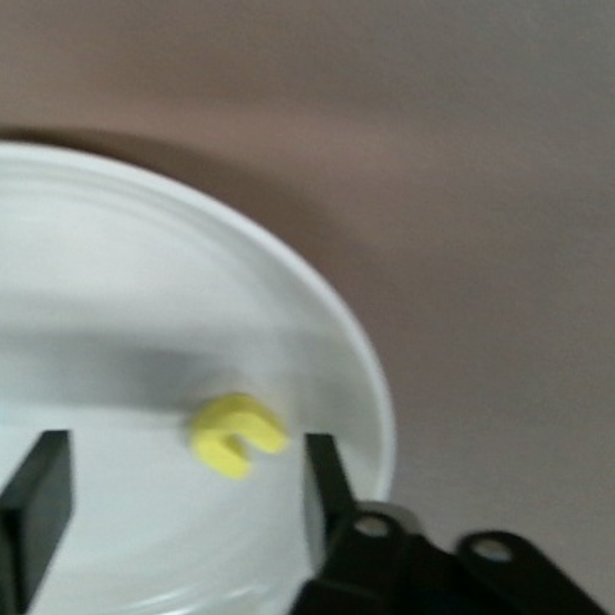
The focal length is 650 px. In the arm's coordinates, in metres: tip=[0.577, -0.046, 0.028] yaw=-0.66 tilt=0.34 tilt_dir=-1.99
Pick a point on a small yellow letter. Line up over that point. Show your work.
Small yellow letter: pixel (238, 434)
Spot straight below the gripper: (187, 394)
Gap right in the image ~ 0.015 m
Gap up in the image ~ -0.016 m
Image right, in the arm's axes = (cos(yaw), sin(yaw)) = (cos(-0.66), sin(-0.66)) = (0.790, -0.613)
Image up, in the arm's axes = (-sin(yaw), cos(yaw)) = (0.613, 0.790)
Move = gap right * image right + gap up * image up = 0.015 * (0.790, -0.613) + (-0.016) * (0.613, 0.790) = (0.002, -0.022) m
Goal = tip + move = (0.577, -0.046) + (0.002, -0.022) = (0.579, -0.068) m
Distance to move = sqrt(0.002**2 + (-0.022)**2) = 0.022 m
Already lined up (within 0.02 m)? 0.022 >= 0.02, so no
